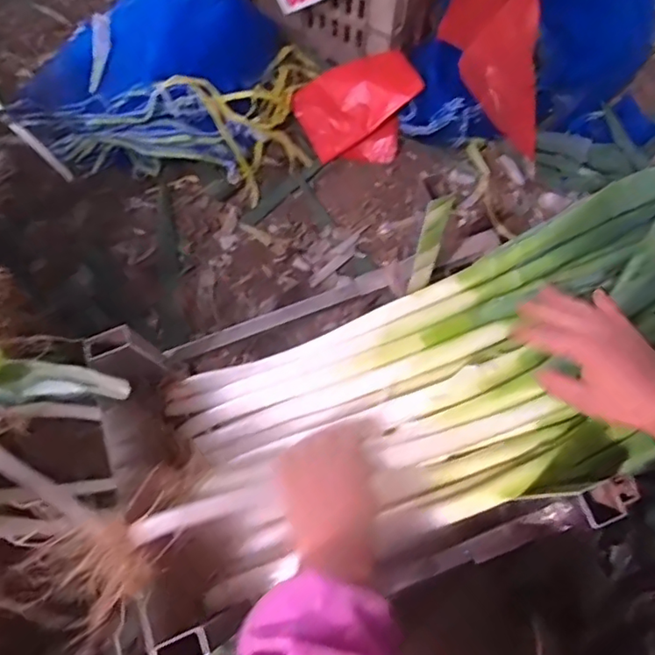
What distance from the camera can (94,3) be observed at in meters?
1.13

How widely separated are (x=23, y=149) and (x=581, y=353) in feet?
3.24

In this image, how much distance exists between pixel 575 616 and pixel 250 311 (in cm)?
59.1

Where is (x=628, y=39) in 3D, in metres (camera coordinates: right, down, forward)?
(0.579, -0.556, 1.024)

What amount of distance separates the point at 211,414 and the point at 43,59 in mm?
865

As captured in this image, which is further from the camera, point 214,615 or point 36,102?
point 36,102

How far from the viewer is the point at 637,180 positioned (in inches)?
25.68

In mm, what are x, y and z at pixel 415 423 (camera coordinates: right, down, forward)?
(92, 97, 587)

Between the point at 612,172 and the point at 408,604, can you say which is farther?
the point at 612,172

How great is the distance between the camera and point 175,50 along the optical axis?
96.2cm

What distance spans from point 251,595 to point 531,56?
0.90 m

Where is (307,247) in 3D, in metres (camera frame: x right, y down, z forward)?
(-0.033, -0.136, 0.932)

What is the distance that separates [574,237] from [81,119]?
0.85m

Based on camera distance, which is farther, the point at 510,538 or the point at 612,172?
the point at 612,172

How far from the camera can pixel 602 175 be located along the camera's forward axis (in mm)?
867

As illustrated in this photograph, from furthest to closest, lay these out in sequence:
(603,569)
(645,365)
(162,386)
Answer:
(603,569), (162,386), (645,365)

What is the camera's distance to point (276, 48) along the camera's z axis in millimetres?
1029

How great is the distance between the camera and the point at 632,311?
23.75 inches

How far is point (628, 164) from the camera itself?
2.897 feet

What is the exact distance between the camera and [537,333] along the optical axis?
1.656ft

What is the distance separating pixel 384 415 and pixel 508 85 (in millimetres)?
629

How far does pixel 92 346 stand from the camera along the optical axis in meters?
0.55

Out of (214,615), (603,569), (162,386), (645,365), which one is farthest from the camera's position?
(603,569)
